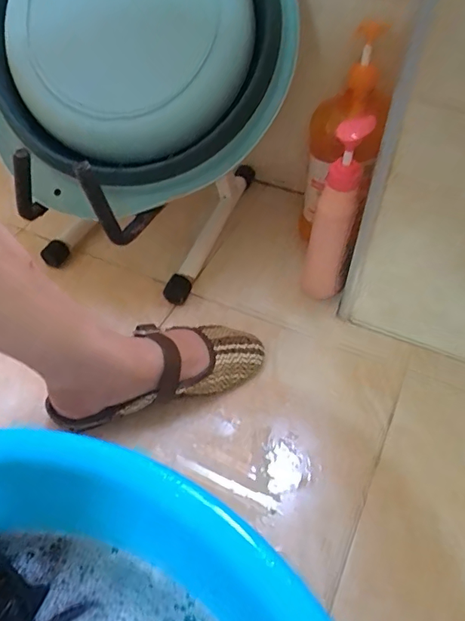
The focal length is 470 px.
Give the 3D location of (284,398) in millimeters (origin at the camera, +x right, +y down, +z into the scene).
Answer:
(59, 100, 532)

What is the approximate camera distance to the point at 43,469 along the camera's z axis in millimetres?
311

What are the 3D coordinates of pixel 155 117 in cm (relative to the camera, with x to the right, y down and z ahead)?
(-9.6, -24.3, 58.8)

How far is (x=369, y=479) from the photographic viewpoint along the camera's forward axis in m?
0.47

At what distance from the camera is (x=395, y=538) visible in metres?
0.44

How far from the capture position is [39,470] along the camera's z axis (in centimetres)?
31.2

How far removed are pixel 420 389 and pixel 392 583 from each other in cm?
20.5

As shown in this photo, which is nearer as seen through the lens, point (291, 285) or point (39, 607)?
point (39, 607)

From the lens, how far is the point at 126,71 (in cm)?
60.6

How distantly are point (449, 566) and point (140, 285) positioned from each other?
474 millimetres

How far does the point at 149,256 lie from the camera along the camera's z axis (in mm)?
681

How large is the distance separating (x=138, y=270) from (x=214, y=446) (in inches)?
11.30

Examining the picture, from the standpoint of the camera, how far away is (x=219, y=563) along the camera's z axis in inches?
10.63

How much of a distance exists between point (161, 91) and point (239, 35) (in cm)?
14.2

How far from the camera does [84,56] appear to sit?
0.62 metres

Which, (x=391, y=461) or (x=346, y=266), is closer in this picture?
(x=391, y=461)

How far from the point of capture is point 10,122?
538mm

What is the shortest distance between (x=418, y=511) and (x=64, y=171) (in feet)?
1.70

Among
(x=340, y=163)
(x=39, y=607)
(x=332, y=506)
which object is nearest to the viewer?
(x=39, y=607)

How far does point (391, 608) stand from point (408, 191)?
37.9cm

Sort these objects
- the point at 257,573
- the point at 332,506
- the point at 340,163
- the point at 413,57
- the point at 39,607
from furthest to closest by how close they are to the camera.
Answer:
the point at 413,57
the point at 340,163
the point at 332,506
the point at 39,607
the point at 257,573

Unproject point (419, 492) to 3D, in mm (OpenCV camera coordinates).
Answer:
(187, 182, 467)

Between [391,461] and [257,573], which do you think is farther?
[391,461]
